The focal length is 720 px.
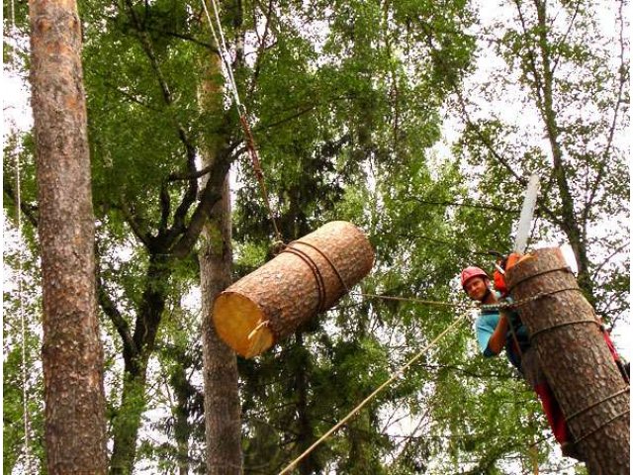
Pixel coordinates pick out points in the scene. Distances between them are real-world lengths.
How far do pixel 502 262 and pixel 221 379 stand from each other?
204 inches

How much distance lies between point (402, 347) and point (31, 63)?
7.68m

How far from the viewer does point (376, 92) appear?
30.0 ft

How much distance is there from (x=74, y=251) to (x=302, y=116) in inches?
211

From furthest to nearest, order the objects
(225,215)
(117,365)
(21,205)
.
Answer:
1. (117,365)
2. (225,215)
3. (21,205)

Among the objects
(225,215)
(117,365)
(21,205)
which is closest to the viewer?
(21,205)

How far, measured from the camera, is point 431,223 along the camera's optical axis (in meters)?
11.0

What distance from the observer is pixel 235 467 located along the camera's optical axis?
8398 mm

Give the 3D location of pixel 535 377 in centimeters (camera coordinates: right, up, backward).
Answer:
(126, -81, -416)

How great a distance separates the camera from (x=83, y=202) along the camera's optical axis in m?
4.59

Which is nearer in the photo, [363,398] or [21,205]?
[21,205]

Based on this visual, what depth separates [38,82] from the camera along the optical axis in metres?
4.82

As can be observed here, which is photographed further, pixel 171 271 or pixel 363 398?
pixel 363 398

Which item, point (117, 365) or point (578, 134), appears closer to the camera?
point (578, 134)

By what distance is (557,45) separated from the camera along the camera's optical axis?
9078mm

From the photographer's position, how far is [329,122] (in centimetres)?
1152

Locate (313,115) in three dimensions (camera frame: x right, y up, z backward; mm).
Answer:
(-45, 1598, -9438)

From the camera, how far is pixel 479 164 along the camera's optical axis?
974cm

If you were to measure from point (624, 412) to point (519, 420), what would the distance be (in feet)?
19.1

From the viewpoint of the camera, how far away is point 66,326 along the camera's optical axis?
415 cm

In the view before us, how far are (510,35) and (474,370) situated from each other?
4453 mm

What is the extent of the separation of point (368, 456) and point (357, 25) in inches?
251

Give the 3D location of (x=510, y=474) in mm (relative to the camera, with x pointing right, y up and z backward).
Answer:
(3861, -4706, -14328)
